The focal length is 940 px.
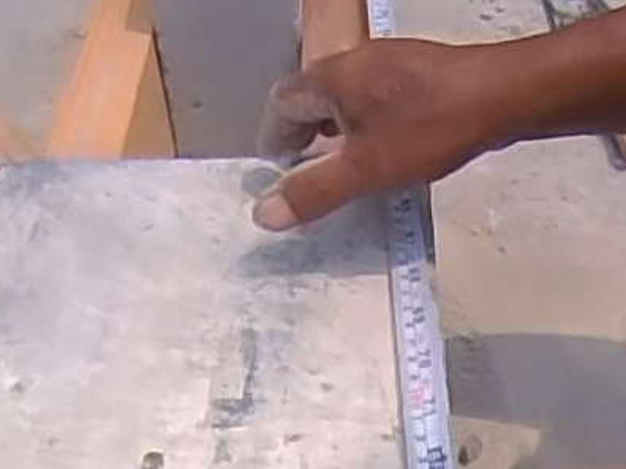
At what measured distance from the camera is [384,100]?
15.92 inches

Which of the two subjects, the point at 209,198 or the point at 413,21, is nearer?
the point at 209,198

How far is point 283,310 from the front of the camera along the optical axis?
0.445 m

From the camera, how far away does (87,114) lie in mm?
700

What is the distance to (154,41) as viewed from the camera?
662mm

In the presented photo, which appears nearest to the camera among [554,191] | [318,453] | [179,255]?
[318,453]

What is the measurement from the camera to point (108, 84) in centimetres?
68.6

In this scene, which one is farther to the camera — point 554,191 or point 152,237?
point 554,191

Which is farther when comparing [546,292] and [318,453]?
[546,292]

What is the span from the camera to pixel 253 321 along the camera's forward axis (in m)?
0.443

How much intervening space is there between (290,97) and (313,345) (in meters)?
0.115

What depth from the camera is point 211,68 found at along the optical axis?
0.673 metres

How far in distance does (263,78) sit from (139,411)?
325 millimetres

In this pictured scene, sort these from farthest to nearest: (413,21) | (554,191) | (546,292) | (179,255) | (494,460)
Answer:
1. (413,21)
2. (554,191)
3. (546,292)
4. (494,460)
5. (179,255)

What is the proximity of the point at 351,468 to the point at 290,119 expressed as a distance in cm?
17.0

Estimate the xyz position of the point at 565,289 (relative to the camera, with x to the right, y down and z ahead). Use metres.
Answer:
(0.171, 0.038, 0.632)

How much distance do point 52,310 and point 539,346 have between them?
300 millimetres

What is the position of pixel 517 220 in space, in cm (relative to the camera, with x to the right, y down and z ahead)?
(15.0, -1.0, 68.3)

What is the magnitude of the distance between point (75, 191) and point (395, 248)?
0.173 metres

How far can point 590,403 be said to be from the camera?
0.568 m

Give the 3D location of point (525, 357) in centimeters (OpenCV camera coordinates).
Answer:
(13.4, 7.8, 59.3)

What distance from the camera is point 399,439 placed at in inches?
15.42

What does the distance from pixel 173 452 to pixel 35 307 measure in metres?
0.108
